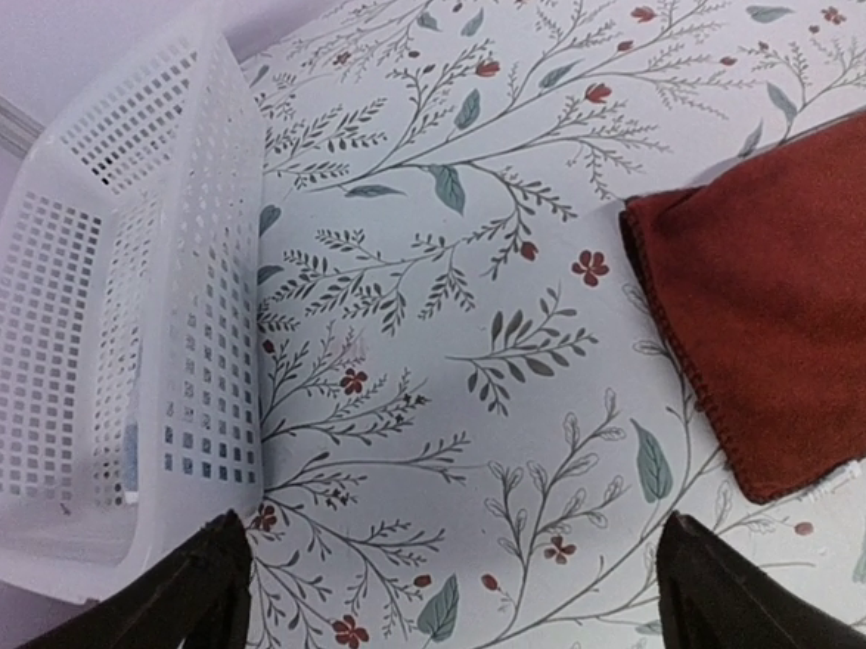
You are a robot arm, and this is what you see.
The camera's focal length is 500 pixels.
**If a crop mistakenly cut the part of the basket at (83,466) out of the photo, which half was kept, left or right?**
right

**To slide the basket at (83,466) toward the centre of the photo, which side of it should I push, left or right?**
left

